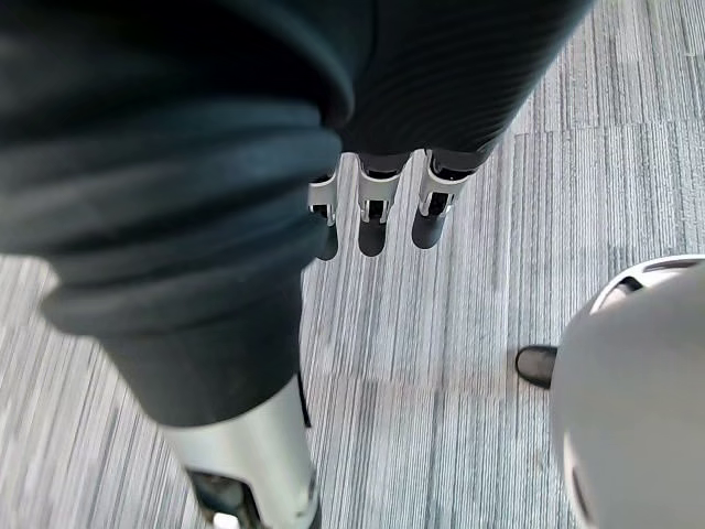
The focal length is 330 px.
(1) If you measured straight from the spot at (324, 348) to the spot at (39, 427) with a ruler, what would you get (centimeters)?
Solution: About 85.6 centimeters.
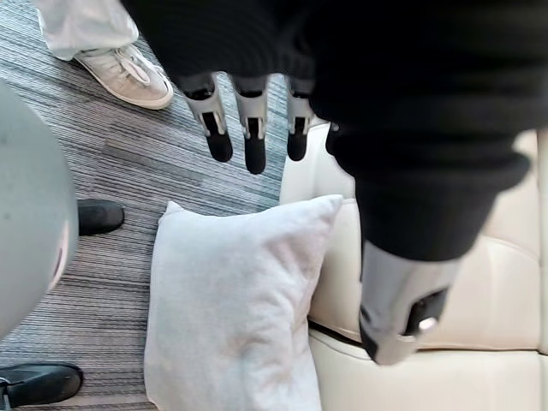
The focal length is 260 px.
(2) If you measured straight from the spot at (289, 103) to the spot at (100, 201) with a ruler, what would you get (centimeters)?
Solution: About 50.6 centimeters.
